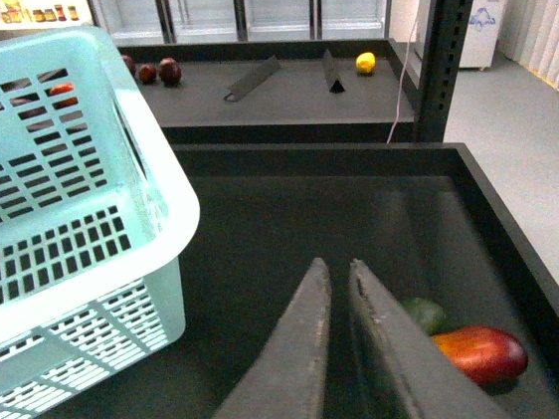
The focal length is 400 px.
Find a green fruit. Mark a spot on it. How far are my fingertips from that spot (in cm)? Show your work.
Where the fingertips would meet: at (335, 274), depth: about 10.0 cm
Green fruit: at (423, 314), depth: about 51.0 cm
Forward = object depth - fingertip depth = 51.0 - 10.0 = 41.0 cm
Right of the fingertips: about 14.5 cm
Down from the fingertips: about 14.5 cm
Straight-line distance = sqrt(forward^2 + right^2 + down^2) = sqrt(41.0^2 + 14.5^2 + 14.5^2) = 45.8 cm
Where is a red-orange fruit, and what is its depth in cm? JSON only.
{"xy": [480, 351], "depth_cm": 46.0}
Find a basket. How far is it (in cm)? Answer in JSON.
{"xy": [77, 191], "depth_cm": 44.9}
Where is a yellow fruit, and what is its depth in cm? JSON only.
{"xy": [364, 63], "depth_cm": 136.1}
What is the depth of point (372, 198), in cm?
80.2
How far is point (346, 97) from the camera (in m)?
1.21
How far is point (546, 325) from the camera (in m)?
0.49
